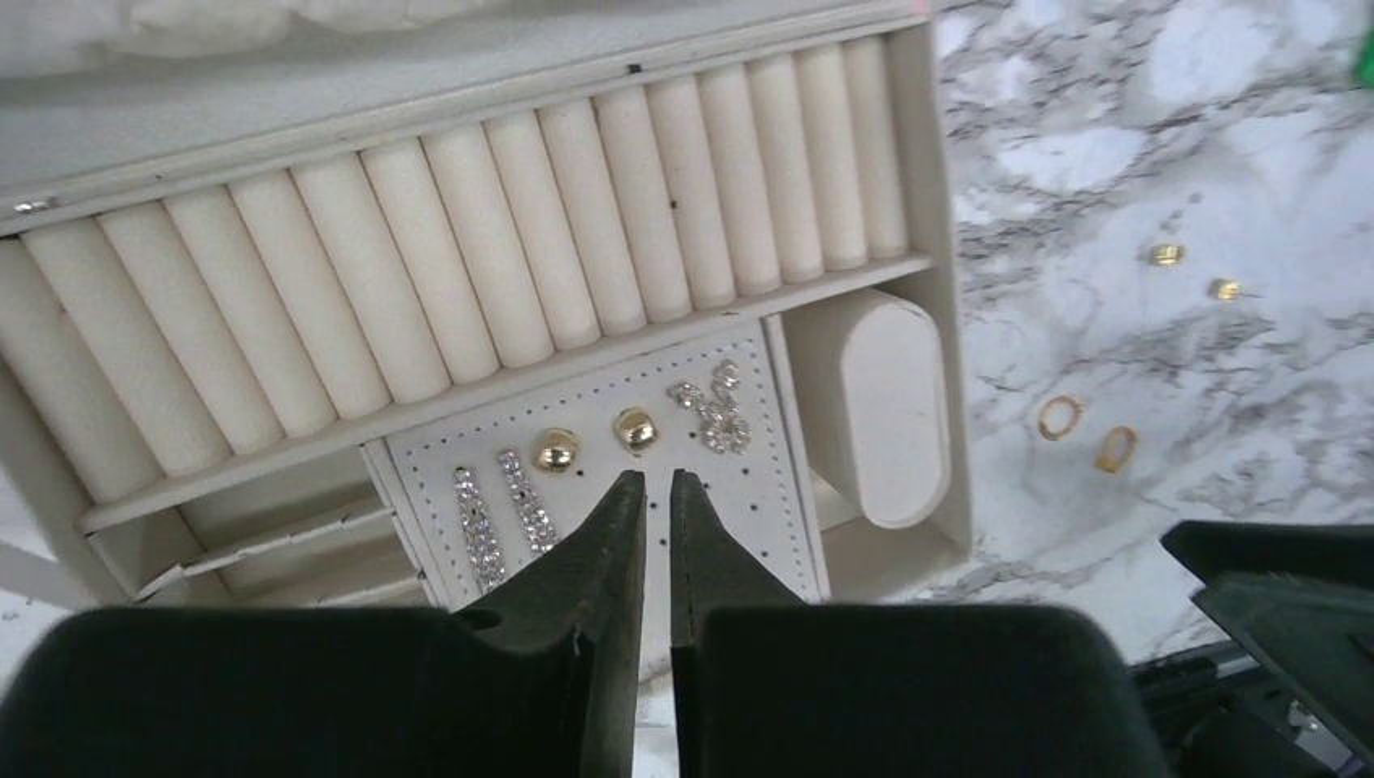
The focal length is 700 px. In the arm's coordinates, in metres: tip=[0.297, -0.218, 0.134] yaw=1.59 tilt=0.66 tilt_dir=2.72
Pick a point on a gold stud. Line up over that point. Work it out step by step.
Gold stud: pixel (556, 453)
Spot straight below the gripper: (616, 426)
Offset right in the image ≈ -0.016 m
Offset up in the image ≈ -0.006 m
Image right, in the arm's axes = (cos(yaw), sin(yaw)) = (cos(1.59), sin(1.59)) = (-0.019, 1.000)
Image up, in the arm's axes = (-sin(yaw), cos(yaw)) = (-1.000, -0.019)
Move = offset right × image right + offset up × image up = -0.016 × (-0.019, 1.000) + (-0.006) × (-1.000, -0.019) = (0.006, -0.016) m
Goal = tip + move = (0.297, -0.218) + (0.006, -0.016) = (0.303, -0.234) m
Length of the move = √(0.006² + (-0.016)²) = 0.017 m
Lined up already (within 0.02 m)? 0.017 < 0.02, so yes
